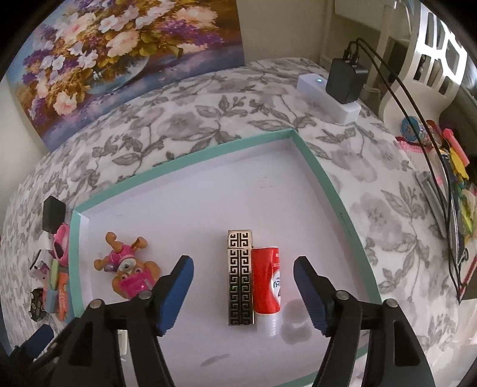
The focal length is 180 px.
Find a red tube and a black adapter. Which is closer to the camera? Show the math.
Red tube: pixel (267, 280), depth ≈ 12.9 cm
Black adapter: pixel (345, 80), depth ≈ 17.5 cm
Compare the depths: 12.9 < 17.5
Answer: red tube
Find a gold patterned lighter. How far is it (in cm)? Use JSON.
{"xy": [241, 277], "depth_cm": 13.8}
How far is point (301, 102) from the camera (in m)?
0.251
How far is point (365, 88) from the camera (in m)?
0.282
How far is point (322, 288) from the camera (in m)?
0.076
